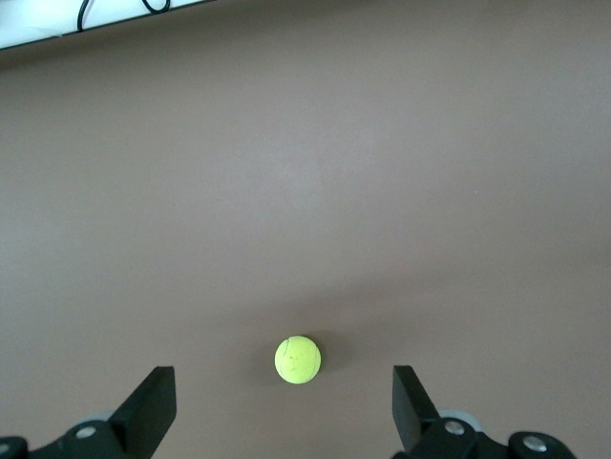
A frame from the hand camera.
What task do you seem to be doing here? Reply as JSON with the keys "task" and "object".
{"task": "reaching to pick up", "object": "tennis ball"}
The spot at pixel 580,220 is how far from the camera?
54.4 cm
The spot at pixel 452,229 is how far from the camera?
55.0 cm
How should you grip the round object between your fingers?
Close evenly around its middle, gently.
From where this photo was taken, how far away is the spot at pixel 588,260?
54.5 cm
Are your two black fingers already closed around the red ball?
No, the ball is yellow-green and not gripped.
Tell me the distance from the camera to the ball seen at 297,359.
50.7 cm
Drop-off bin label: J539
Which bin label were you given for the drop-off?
J539
